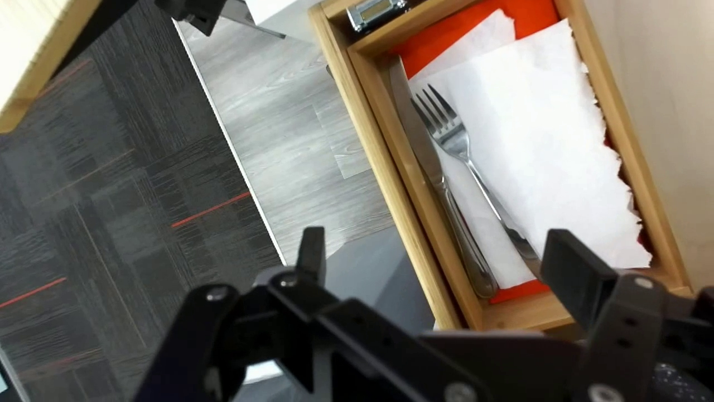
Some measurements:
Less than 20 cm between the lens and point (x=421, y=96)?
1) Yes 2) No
2
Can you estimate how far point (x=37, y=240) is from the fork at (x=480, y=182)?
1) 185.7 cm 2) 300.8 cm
1
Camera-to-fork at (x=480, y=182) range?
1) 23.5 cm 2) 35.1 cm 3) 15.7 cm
2
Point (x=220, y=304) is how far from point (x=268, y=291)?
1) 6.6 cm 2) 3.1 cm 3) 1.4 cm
3
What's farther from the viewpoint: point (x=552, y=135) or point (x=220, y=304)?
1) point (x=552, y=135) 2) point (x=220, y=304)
1
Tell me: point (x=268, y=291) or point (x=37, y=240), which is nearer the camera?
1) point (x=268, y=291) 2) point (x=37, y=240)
1
